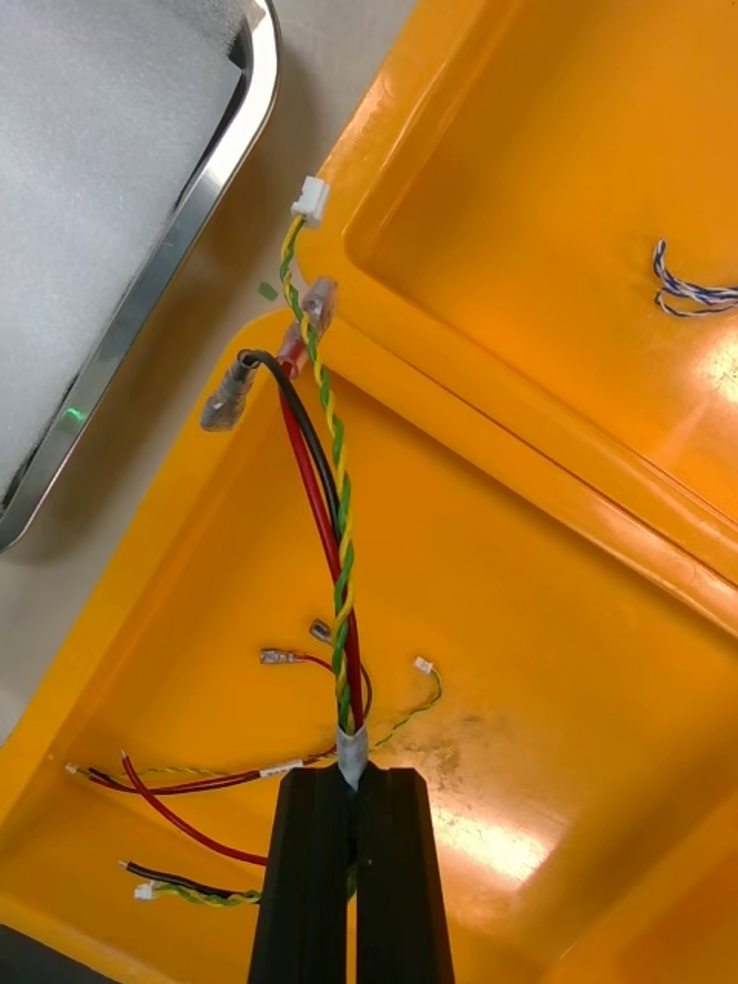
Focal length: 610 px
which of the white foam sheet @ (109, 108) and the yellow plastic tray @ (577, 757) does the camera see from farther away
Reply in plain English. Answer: That's the yellow plastic tray.
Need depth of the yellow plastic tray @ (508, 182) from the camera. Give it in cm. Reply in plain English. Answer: It's about 23.5 cm away.
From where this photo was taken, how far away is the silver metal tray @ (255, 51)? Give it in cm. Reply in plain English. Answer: The camera is 19.9 cm from the silver metal tray @ (255, 51).
